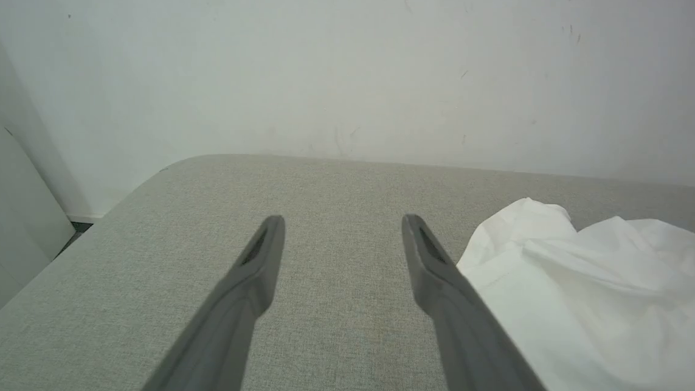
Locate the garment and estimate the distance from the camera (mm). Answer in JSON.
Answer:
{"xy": [600, 298], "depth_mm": 197}

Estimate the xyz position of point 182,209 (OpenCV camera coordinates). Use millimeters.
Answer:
(-212, 18, 386)

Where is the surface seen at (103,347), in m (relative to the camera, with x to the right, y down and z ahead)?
(-0.196, 0.122, 0.240)

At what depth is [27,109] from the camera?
0.679 m

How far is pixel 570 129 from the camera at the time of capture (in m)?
0.566

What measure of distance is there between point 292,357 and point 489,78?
1.771 feet

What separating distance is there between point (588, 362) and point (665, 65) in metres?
0.611

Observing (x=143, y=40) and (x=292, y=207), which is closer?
(x=292, y=207)

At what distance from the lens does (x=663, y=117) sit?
530 mm

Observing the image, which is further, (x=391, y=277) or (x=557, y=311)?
(x=391, y=277)

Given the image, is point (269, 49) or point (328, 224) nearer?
point (328, 224)

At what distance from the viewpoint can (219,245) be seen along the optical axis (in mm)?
325

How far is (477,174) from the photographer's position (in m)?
0.438

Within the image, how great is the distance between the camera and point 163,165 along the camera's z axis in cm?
73.7

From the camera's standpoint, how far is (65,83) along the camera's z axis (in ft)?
2.061

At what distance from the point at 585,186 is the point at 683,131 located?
372 mm

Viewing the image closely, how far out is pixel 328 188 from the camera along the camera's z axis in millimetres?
410

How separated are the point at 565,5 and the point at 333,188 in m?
0.477
